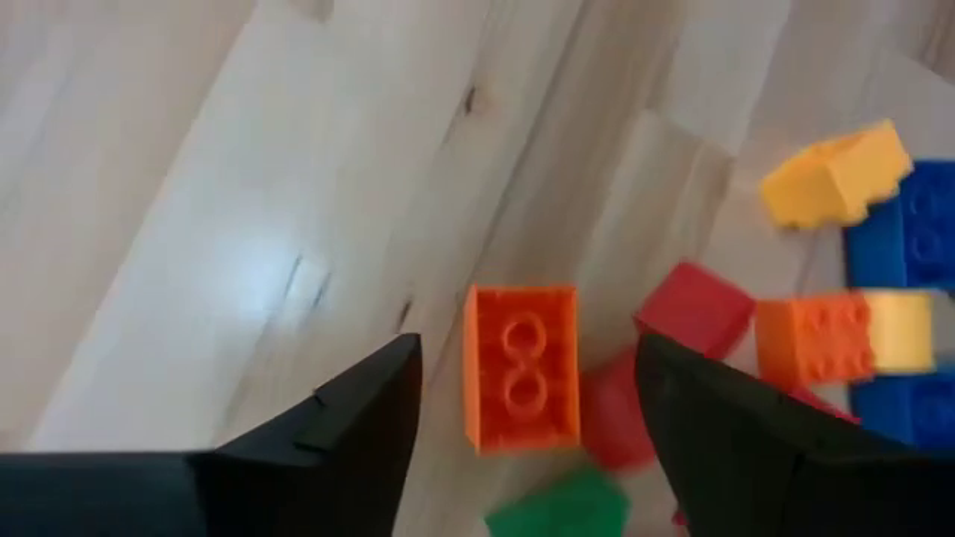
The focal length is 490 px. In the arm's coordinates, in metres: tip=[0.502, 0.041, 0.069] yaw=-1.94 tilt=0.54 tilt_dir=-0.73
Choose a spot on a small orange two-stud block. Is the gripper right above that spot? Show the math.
Small orange two-stud block: pixel (521, 366)
Where the gripper would land: (494, 355)
Gap right in the picture ~ 0.009 m
Gap up in the picture ~ -0.003 m
Picture right, in the arm's axes = (cos(yaw), sin(yaw)) = (cos(-1.94), sin(-1.94)) = (-0.361, -0.933)
Picture up, in the arm's axes = (-sin(yaw), cos(yaw)) = (0.933, -0.361)
Move = gap right * picture right + gap up * picture up = 0.009 * (-0.361, -0.933) + (-0.003) * (0.933, -0.361) = (-0.006, -0.007) m
New position = tip + move = (0.502, 0.041) + (-0.006, -0.007) = (0.496, 0.034) m
Distance to move = sqrt((-0.006)**2 + (-0.007)**2) = 0.009 m
Lined up (within 0.02 m)? 0.009 < 0.02, so yes
